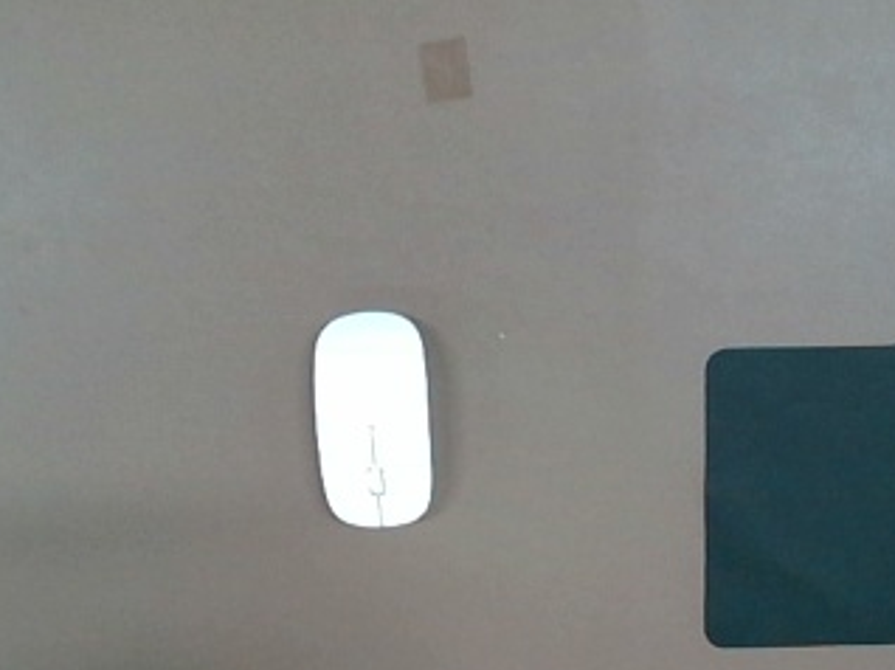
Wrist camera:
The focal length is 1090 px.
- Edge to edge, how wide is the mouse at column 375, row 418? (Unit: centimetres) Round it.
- Approximately 6 cm.
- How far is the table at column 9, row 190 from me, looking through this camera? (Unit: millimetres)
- Approximately 563 mm.
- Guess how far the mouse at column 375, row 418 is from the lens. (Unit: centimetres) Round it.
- Approximately 56 cm.
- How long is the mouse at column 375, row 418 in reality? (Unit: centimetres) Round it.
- Approximately 11 cm.
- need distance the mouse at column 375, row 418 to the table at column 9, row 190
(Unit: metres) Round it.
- Approximately 0.22 m.
